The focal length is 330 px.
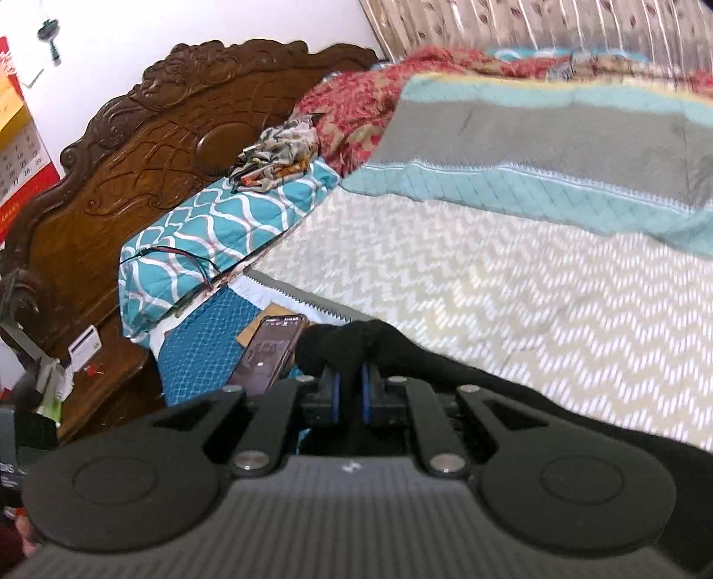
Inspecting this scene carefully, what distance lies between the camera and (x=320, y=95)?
963 millimetres

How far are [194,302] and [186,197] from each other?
462mm

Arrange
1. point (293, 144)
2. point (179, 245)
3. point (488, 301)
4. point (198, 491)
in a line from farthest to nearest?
point (293, 144)
point (179, 245)
point (488, 301)
point (198, 491)

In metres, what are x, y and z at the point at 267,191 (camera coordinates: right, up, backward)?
(-0.198, 0.221, -0.750)

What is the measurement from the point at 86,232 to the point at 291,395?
3.405 ft

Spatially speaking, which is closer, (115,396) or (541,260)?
(541,260)

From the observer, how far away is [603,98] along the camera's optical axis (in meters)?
0.44

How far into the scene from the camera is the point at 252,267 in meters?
0.65

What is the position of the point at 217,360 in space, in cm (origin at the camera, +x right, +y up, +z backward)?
(-19.6, -11.0, -45.2)

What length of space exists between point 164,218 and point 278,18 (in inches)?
36.03

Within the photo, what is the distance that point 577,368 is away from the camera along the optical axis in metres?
0.25

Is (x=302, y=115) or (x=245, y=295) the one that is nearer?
(x=245, y=295)

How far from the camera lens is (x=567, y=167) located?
1.403 feet

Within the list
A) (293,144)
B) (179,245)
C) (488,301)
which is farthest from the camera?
(293,144)

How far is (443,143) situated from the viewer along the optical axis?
63.3cm

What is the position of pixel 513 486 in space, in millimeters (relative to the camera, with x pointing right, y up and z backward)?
(28, -35, -45)

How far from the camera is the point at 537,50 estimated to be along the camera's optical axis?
2.632 feet

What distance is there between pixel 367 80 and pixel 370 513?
106.8cm

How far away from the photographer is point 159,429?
0.195 feet

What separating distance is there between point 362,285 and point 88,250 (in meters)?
0.86

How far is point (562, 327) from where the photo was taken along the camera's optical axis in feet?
0.95

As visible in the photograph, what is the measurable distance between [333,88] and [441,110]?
0.44m
